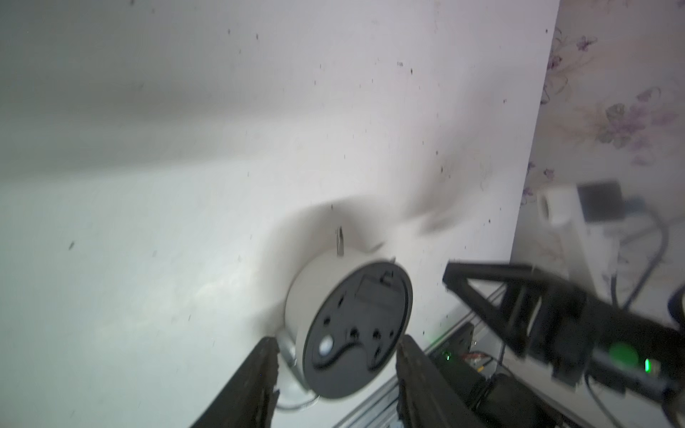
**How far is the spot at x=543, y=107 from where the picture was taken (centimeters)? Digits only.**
48.6

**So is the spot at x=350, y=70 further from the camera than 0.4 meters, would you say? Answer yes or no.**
No

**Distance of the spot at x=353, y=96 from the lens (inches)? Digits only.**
8.0

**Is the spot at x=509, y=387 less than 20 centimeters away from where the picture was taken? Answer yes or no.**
No

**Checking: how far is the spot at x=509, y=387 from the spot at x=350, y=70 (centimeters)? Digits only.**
45.8

